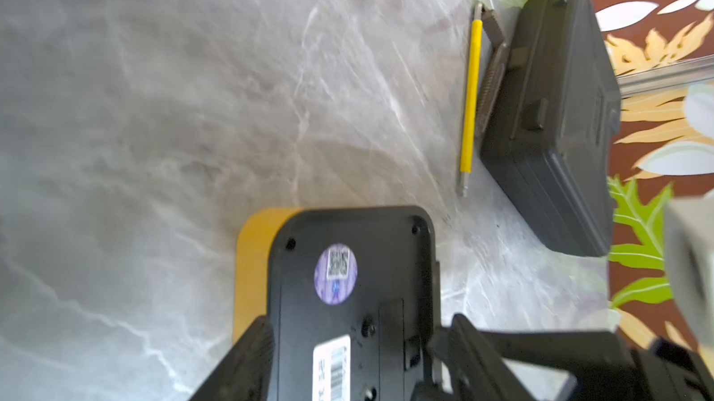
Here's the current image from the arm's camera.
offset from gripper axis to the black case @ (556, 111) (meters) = right by 0.166, up by 0.010
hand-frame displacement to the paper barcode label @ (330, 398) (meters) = left by 0.012, down by 0.052, forward by 0.009
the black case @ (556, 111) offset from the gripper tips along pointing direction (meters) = 0.182
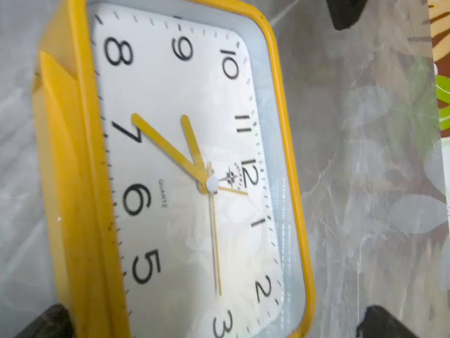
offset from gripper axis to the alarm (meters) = left by 0.017, up by 0.026
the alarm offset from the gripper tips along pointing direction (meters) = 0.032
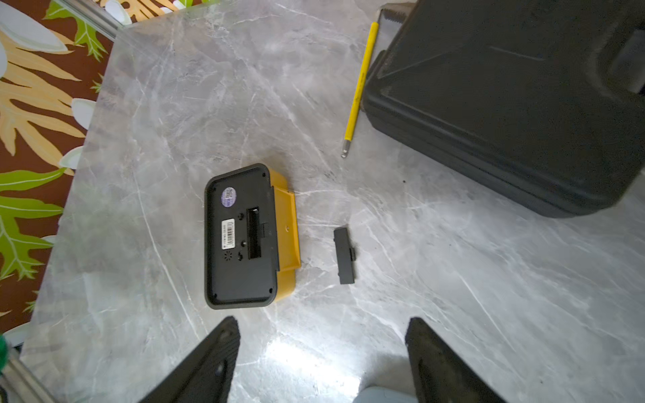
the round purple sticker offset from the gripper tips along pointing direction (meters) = 0.189
